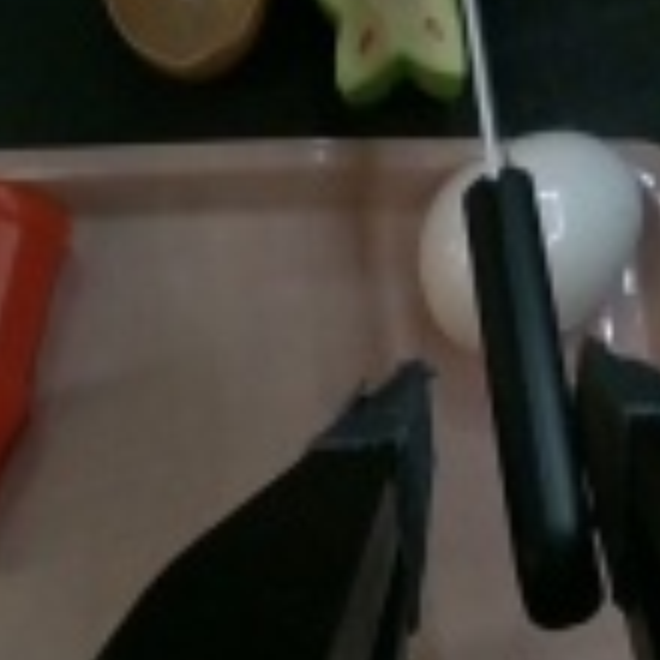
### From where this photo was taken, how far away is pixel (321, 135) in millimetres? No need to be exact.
Around 261 mm.

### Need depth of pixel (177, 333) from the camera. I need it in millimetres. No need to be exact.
Pixel (177, 333) sits about 255 mm away.

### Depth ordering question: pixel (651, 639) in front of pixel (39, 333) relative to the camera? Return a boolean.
True

